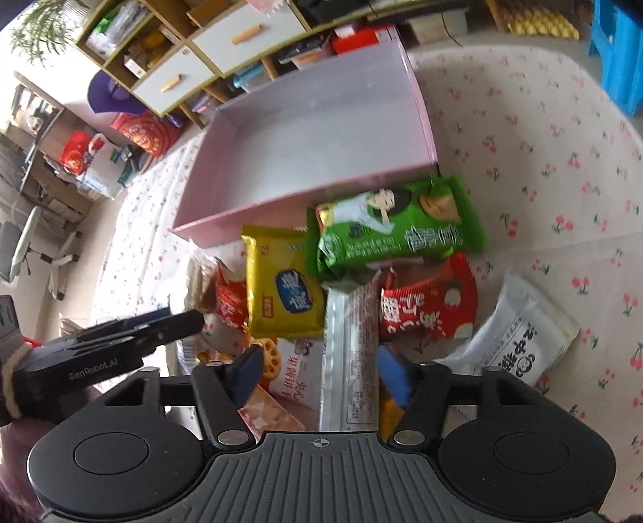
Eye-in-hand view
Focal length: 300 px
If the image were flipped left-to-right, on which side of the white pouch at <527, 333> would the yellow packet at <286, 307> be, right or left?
Right

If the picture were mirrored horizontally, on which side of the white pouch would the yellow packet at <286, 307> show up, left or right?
Right

